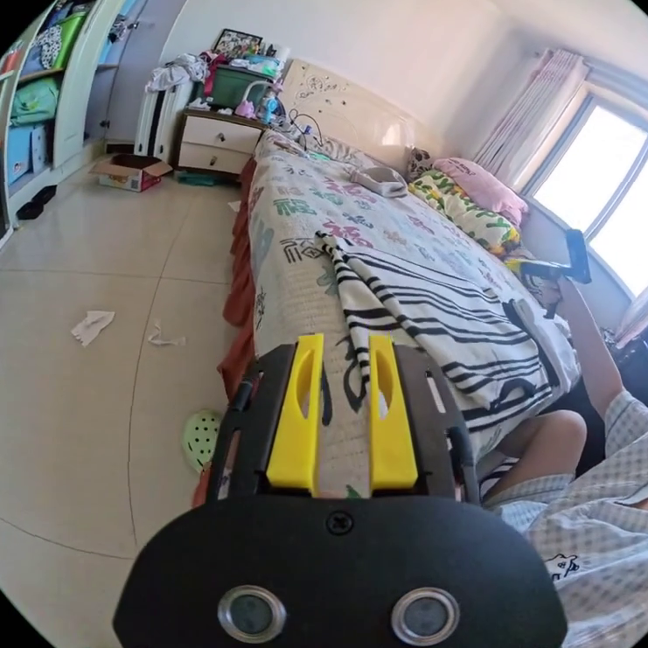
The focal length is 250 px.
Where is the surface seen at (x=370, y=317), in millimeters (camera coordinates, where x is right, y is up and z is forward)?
(55, 8, 290)

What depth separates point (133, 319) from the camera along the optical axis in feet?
2.167

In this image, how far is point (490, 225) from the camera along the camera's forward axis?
4.354 ft

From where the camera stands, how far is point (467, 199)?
148.6 cm

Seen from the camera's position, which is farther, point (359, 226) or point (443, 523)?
point (359, 226)

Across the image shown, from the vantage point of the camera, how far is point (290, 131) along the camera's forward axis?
1283mm

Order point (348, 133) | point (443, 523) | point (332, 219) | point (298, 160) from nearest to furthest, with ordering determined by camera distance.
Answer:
point (443, 523) < point (332, 219) < point (298, 160) < point (348, 133)

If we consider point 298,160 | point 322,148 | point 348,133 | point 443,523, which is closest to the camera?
point 443,523

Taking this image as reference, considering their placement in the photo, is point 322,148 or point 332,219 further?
point 322,148

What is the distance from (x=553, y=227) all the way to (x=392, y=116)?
168.6 centimetres

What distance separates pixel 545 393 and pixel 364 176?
979 mm

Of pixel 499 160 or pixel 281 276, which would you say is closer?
pixel 281 276

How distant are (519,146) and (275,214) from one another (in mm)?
2446

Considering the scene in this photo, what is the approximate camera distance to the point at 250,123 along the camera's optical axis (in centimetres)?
121.4

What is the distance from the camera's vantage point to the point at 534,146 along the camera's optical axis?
1277 mm

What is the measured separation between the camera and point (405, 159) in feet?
6.633

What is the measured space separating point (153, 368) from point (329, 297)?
1.917 feet

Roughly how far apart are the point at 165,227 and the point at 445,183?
1927 millimetres

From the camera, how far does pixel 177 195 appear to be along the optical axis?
1230mm

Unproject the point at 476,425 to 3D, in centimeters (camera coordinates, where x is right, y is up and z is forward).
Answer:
(18.3, -12.4, 24.7)

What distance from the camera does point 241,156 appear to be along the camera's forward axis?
134.8 cm

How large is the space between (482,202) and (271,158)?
1501 mm

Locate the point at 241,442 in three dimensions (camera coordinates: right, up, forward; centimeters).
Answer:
(-2.7, -3.7, 7.1)
